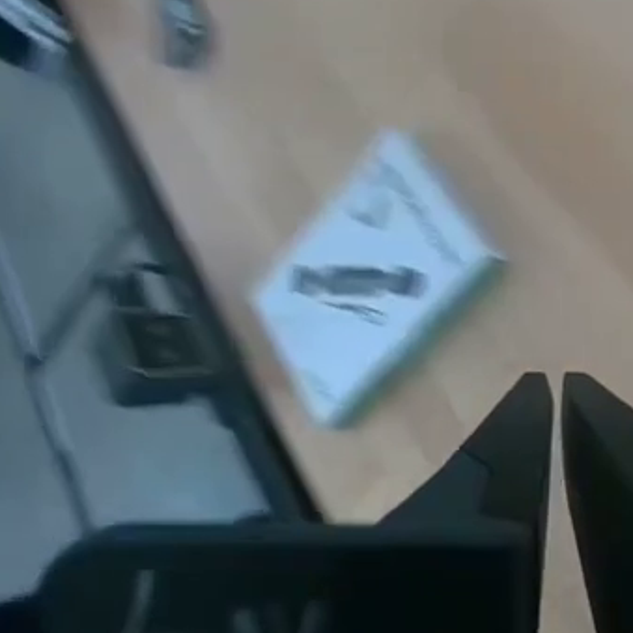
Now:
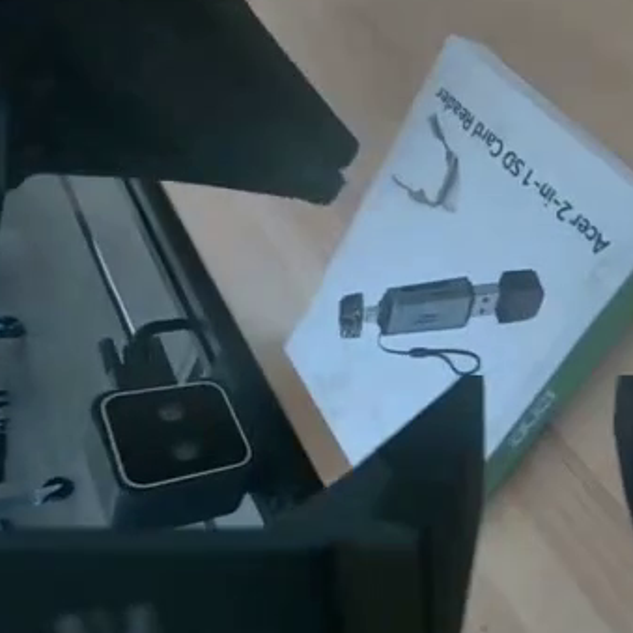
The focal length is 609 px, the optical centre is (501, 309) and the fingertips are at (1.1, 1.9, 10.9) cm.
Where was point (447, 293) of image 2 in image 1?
[373, 276]
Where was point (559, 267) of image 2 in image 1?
[436, 271]
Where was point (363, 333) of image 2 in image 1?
[308, 291]
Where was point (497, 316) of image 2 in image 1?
[400, 294]
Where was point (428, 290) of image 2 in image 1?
[362, 273]
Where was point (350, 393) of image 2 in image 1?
[296, 327]
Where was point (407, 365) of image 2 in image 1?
[336, 313]
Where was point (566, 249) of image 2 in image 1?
[440, 262]
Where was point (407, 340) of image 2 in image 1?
[340, 299]
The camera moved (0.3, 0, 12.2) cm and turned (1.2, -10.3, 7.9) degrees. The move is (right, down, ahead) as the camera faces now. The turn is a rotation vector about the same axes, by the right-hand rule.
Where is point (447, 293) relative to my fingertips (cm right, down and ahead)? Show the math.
In image 1: (373, 276)
Lens distortion: small, but the point shifts too little to triangulate reliably
Depth ≈ 15.4 cm
Right of the camera = (x − centre x) × depth / focal length = (447 − 501) × 15.4 / 609 = -1.4 cm
Down from the camera = (y − centre y) × depth / focal length = (293 − 309) × 15.4 / 609 = -0.4 cm
Offset = (right, down, depth) − fingertips = (-1.4, -0.4, 15.4) − (1.1, 1.9, 10.9) = (-2.5, -2.3, 4.5) cm
Between the fingers? no
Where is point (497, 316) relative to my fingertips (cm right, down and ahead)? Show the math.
In image 1: (400, 294)
Lens distortion: small, but the point shifts too little to triangulate reliably
Depth ≈ 14.3 cm
Right of the camera = (x − centre x) × depth / focal length = (497 − 501) × 14.3 / 609 = -0.1 cm
Down from the camera = (y − centre y) × depth / focal length = (316 − 309) × 14.3 / 609 = 0.2 cm
Offset = (right, down, depth) − fingertips = (-0.1, 0.2, 14.3) − (1.1, 1.9, 10.9) = (-1.2, -1.7, 3.4) cm
Between the fingers? no
